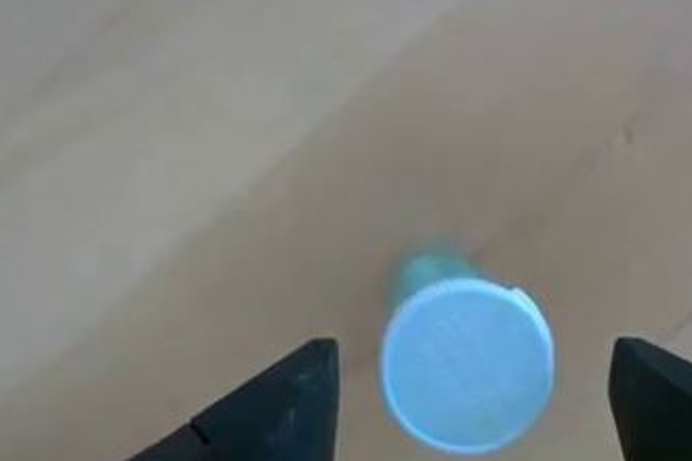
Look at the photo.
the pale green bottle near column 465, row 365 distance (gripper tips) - 8 millimetres
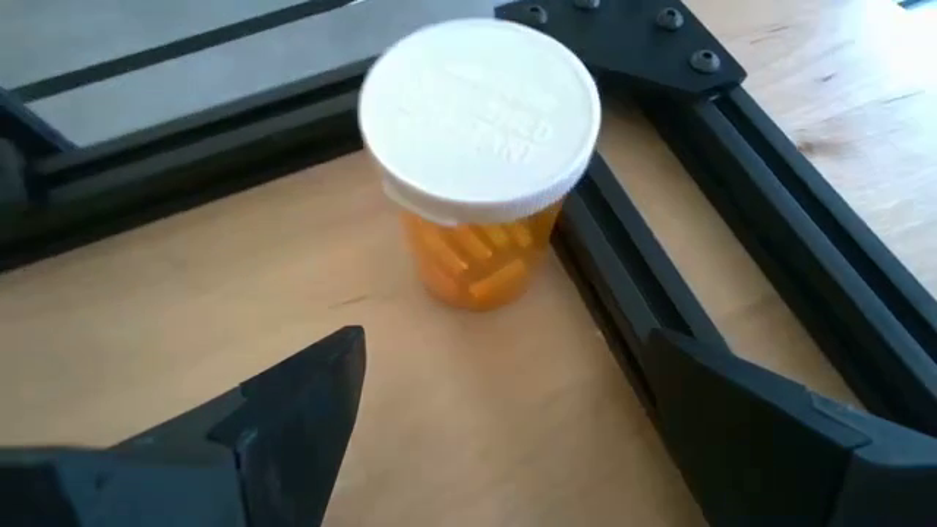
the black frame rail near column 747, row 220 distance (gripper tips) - 89 millimetres
